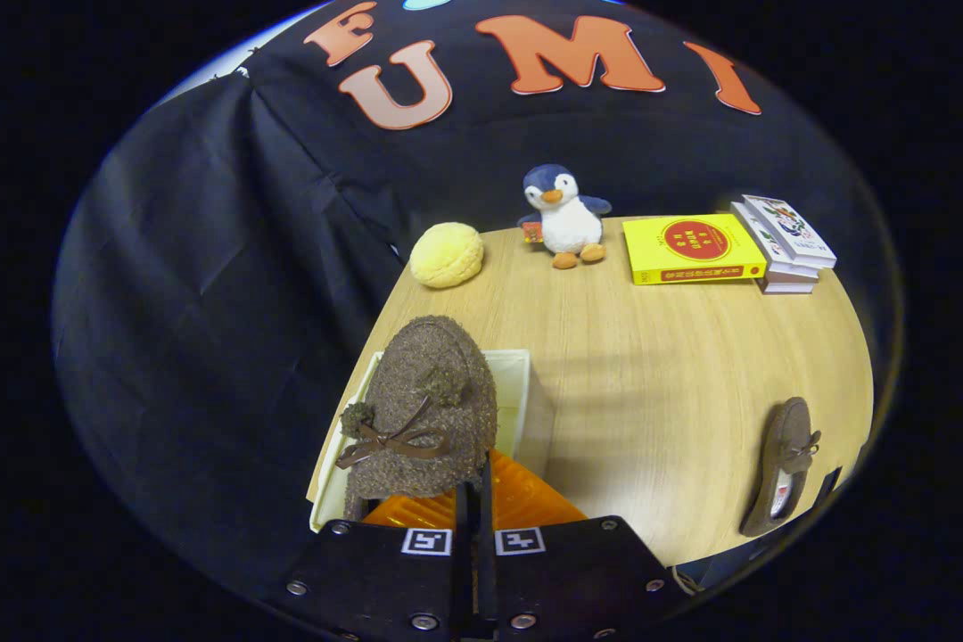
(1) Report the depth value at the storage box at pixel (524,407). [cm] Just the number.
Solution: 23.1
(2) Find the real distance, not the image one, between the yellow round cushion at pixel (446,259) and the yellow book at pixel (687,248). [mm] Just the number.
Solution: 466
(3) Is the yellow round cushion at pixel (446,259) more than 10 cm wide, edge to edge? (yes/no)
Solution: yes
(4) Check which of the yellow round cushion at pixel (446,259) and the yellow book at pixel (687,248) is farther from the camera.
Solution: yellow round cushion
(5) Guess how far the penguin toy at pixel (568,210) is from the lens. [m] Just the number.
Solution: 0.476
